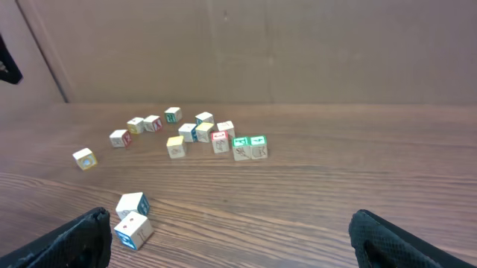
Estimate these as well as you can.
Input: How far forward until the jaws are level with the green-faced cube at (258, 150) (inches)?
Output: Roughly 12.0 inches.
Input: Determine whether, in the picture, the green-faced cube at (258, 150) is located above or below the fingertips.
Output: In the picture, the green-faced cube at (258, 150) is above the fingertips.
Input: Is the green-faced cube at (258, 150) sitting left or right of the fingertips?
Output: It's right for the green-faced cube at (258, 150).
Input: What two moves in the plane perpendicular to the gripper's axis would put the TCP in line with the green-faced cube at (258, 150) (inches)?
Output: Move 1.5 inches right and 5.2 inches down.
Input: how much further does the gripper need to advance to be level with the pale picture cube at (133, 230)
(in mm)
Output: 145 millimetres forward.
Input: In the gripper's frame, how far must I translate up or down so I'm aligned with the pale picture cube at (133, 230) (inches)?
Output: Move 6.3 inches down.
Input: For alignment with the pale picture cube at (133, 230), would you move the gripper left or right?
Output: Left, that's it.
